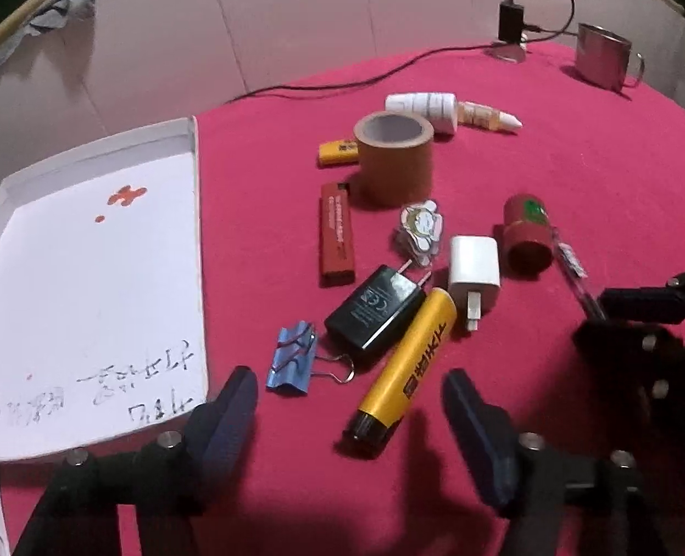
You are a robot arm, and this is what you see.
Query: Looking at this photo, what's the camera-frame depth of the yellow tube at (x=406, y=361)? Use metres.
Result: 0.135 metres
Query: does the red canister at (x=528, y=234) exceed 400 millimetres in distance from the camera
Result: no
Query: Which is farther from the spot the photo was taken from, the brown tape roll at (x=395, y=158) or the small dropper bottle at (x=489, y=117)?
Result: the small dropper bottle
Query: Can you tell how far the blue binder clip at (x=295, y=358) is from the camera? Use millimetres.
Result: 150 millimetres
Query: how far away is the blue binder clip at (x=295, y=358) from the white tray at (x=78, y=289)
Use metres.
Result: 0.177 metres
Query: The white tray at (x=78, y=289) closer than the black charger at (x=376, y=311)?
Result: no
